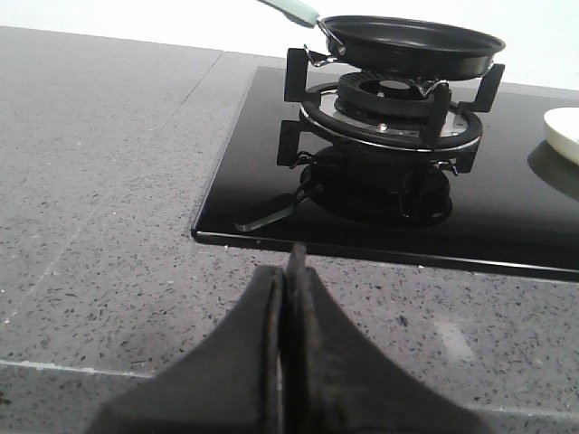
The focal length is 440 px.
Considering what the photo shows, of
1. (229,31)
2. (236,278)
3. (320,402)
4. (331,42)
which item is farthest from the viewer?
(229,31)

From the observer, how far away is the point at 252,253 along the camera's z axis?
239 mm

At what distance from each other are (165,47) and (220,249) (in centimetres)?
50.9

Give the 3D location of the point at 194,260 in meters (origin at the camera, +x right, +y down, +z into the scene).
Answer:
(-0.049, 0.033, 0.228)

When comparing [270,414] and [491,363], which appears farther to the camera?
[491,363]

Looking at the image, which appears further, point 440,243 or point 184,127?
point 184,127

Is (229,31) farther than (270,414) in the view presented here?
Yes

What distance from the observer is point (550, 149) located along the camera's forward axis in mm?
424

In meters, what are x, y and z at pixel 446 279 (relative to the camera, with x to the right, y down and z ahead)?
(0.083, 0.044, 0.236)

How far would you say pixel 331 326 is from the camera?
8.7 cm

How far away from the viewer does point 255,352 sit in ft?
0.246

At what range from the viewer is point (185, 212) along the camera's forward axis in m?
0.268

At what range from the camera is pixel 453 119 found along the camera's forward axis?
44.8 centimetres

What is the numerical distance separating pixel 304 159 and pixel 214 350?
0.907ft

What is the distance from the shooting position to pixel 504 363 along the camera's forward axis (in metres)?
0.191

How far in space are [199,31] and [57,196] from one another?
0.478m

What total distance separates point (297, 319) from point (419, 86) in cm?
30.7

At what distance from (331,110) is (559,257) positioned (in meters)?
0.238

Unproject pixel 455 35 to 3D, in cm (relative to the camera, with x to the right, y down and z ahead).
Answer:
(16.9, -16.5, 45.7)

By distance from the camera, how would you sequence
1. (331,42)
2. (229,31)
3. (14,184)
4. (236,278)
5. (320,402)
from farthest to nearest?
(229,31)
(331,42)
(14,184)
(236,278)
(320,402)

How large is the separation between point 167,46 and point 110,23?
0.093 metres

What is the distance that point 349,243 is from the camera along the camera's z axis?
0.823 ft

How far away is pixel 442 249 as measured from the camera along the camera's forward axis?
256mm
